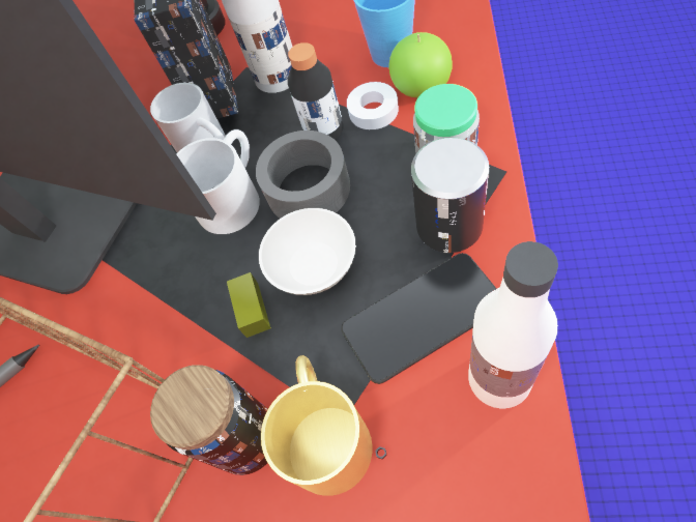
Q: Please determine how far apart the mug located at column 316, row 436 and point column 463, row 69 are. Measure in centimetres.
A: 50.8 cm
Q: Quick check: how far is the block located at column 248, row 305 from the monitor located at column 31, row 124? Measure in centimetres.
A: 25.4 cm
Q: What's the distance from my viewpoint to point column 86, row 257? Measure in centimetres.
A: 65.6 cm
Q: closest to cam between point column 583, row 134 and point column 19, row 155?
A: Point column 19, row 155
Q: Report the depth value at the box located at column 189, row 49. Measure in centimetres.
A: 65.0 cm
